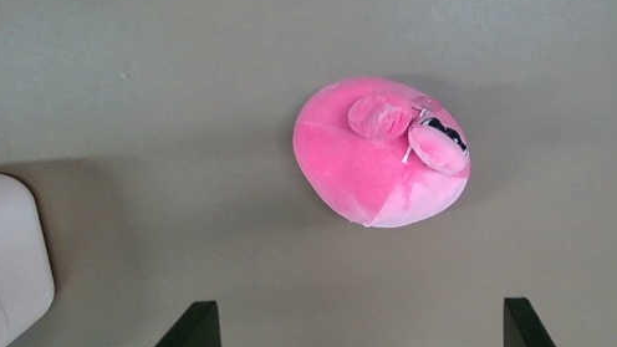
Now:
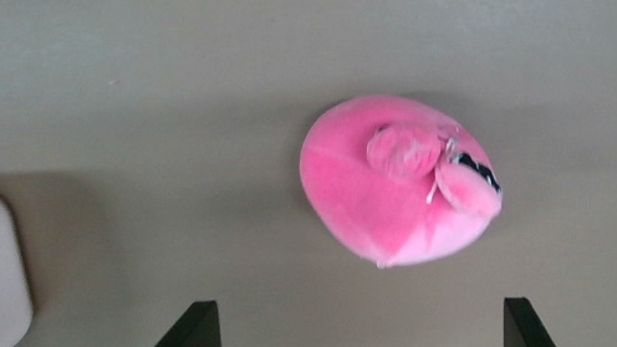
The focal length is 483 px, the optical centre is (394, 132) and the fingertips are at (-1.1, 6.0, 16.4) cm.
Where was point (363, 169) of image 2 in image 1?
[347, 136]
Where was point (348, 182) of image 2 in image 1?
[334, 149]
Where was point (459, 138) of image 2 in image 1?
[431, 108]
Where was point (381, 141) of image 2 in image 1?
[359, 106]
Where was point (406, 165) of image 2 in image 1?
[380, 125]
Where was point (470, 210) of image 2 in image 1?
[439, 165]
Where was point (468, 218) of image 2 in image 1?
[442, 178]
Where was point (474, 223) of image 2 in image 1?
[448, 183]
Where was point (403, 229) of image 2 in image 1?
[383, 188]
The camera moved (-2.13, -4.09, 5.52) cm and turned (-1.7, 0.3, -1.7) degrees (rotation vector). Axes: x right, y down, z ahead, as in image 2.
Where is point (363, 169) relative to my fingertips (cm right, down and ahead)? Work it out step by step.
Match in image 1: (347, 136)
Lens distortion: small
Without the rotation = (347, 136) rotated by (1.7, -0.3, 1.7) degrees = (345, 120)
Shift in y = 120 - 169 = -49 px
Pixels from centre = 120 - 132 = -12 px
Depth = (focal length * move down - pixels from centre * move ahead) / shift = (483 * (-4.09) - (-12) * 5.52) / (-49) = (-1975.47 - (-66.24)) / (-49) = -1909.23 / (-49) = 39.0 cm
Right of the camera = (x - centre x) * depth / focal length = (363 - 394) * 39.0 / 483 = -2.5 cm
Down from the camera = (y - centre y) * depth / focal length = (169 - 132) * 39.0 / 483 = 3.0 cm
Offset = (right, down, depth) - fingertips = (-2.5, 3.0, 39.0) - (-1.1, 6.0, 16.4) = (-1.4, -3.0, 22.6) cm
Is that point where the fingertips would close? no
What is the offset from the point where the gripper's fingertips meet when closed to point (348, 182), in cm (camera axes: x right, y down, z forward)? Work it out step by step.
Match in image 1: (334, 149)
Lens distortion: small
Without the rotation = (334, 149) rotated by (1.7, -0.3, 1.7) degrees = (331, 133)
Shift in y = 133 - 182 = -49 px
Pixels from centre = 133 - 132 = 1 px
Depth = (focal length * move down - pixels from centre * move ahead) / shift = (483 * (-4.09) - 1 * 5.52) / (-49) = (-1975.47 - 5.52) / (-49) = -1980.99 / (-49) = 40.4 cm
Right of the camera = (x - centre x) * depth / focal length = (348 - 394) * 40.4 / 483 = -3.8 cm
Down from the camera = (y - centre y) * depth / focal length = (182 - 132) * 40.4 / 483 = 4.2 cm
Offset = (right, down, depth) - fingertips = (-3.8, 4.2, 40.4) - (-1.1, 6.0, 16.4) = (-2.7, -1.8, 24.0) cm
Is that point where the fingertips would close? no
